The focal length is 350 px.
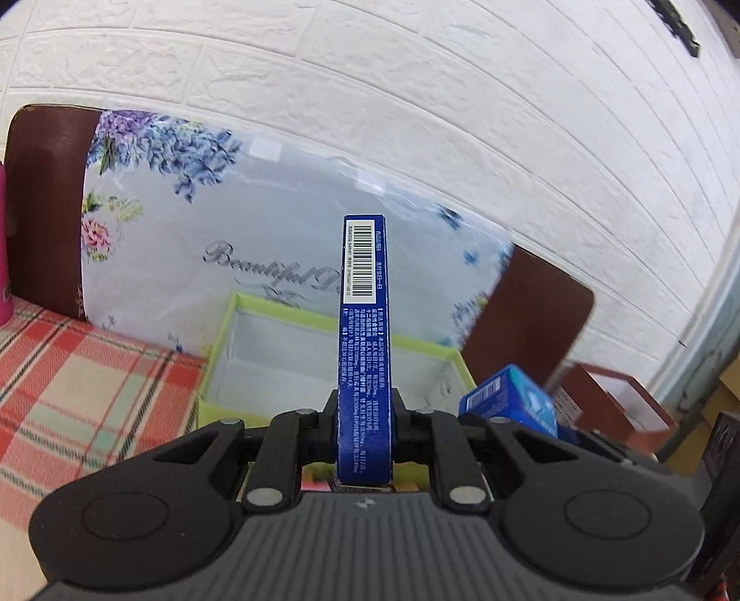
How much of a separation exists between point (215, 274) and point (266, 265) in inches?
2.26

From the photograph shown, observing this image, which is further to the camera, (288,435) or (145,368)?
(145,368)

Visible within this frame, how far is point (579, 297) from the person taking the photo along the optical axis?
0.44m

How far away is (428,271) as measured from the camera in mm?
378

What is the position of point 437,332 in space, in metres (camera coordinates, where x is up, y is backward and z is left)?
(-0.024, -0.422, -0.091)

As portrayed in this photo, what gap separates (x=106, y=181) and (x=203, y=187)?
0.374 ft

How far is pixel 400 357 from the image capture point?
0.42 m

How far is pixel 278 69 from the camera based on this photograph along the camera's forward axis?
26.6 centimetres

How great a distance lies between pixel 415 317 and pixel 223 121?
30.5cm

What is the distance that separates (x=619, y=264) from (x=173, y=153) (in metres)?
0.64

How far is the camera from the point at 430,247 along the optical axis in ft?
1.19

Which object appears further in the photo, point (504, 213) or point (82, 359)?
point (504, 213)

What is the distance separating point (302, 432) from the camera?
0.319 feet

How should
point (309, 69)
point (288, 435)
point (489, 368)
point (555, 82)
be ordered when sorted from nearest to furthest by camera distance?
point (288, 435)
point (309, 69)
point (555, 82)
point (489, 368)

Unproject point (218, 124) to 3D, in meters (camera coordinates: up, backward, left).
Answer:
(0.186, -0.281, 0.145)

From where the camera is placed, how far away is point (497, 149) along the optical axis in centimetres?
34.1

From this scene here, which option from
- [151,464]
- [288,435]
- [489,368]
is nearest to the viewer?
[151,464]

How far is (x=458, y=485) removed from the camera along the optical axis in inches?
2.49

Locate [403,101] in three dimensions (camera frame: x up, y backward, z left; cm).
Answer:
(21.7, -30.3, -3.9)

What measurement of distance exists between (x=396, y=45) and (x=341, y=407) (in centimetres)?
34.4

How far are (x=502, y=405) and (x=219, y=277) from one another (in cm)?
29.4

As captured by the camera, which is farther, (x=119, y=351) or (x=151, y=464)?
(x=119, y=351)

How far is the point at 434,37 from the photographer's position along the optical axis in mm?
268
